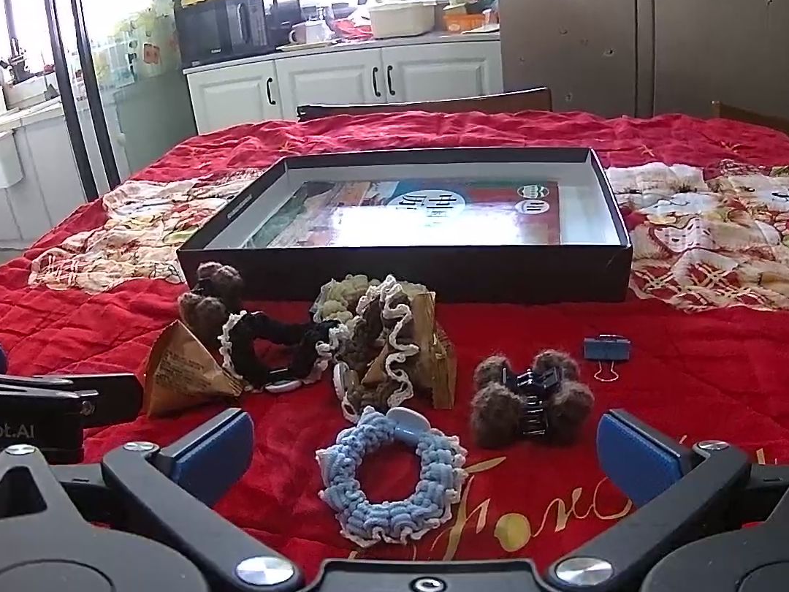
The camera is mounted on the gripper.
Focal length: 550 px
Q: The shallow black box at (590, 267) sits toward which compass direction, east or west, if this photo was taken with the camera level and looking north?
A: east
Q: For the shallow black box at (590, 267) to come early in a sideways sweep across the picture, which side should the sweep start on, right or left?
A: right
